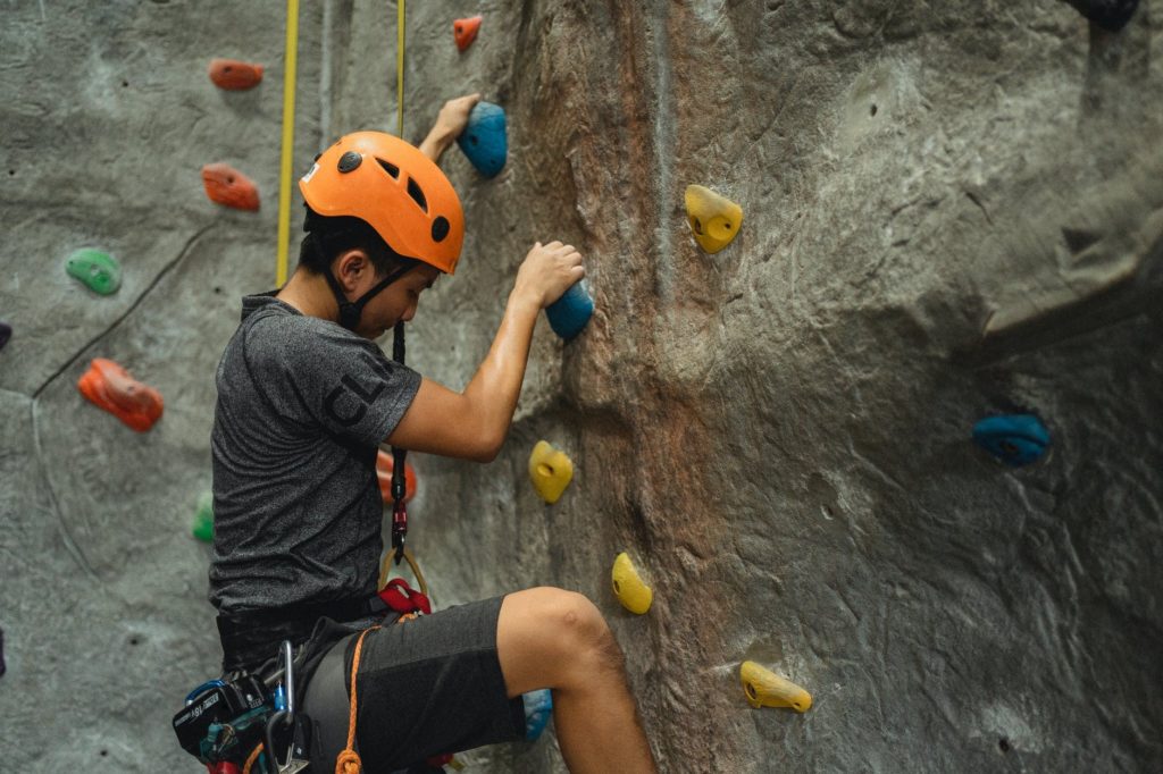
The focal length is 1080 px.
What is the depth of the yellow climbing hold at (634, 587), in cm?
200.8
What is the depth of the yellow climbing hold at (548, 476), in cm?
219.9
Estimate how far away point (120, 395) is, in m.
2.70
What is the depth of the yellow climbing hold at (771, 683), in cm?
177.9
